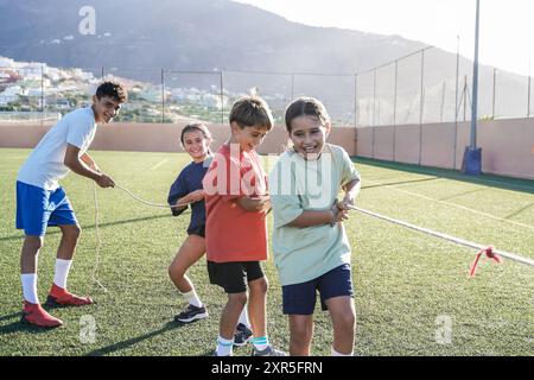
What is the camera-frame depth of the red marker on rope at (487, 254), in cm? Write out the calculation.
Edges: (469, 273), (500, 257)
Physical size across the view ~ 17.4 cm
Size in the image = sqrt((500 - 469)**2 + (273 - 257)**2) = 35 px
Focal length ~ 600 px
Distance from the camera = focal length * physical size / size in the image = 600 * 17.4 / 35 = 298.3 cm
